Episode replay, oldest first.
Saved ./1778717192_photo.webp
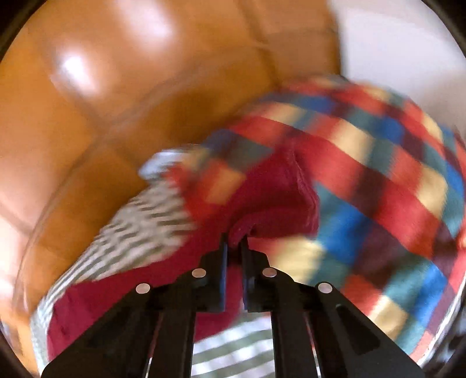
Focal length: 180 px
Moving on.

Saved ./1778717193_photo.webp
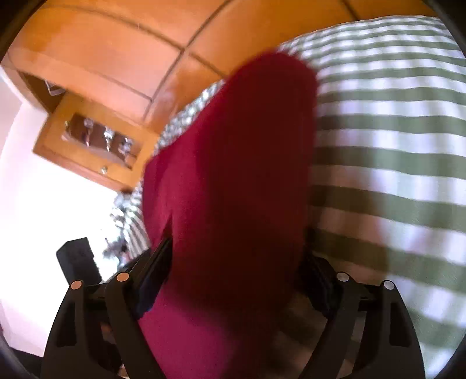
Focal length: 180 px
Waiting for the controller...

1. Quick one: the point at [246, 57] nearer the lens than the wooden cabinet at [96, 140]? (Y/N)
Y.
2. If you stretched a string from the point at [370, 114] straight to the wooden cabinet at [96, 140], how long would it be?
Approximately 2769 millimetres.
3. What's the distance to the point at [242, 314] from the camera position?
Approximately 89 millimetres.
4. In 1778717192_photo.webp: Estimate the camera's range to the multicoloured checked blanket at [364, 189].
Approximately 155 millimetres.
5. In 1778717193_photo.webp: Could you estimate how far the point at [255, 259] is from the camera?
Approximately 91 millimetres.
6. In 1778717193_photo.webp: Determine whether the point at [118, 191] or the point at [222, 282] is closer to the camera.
The point at [222, 282].
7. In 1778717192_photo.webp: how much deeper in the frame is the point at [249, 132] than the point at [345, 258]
Approximately 140 millimetres.
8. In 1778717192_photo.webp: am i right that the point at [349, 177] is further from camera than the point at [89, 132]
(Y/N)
N.
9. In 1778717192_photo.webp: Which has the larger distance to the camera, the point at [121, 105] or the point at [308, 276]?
The point at [121, 105].
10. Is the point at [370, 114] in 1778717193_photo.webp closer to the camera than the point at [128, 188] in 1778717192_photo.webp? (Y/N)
Y.
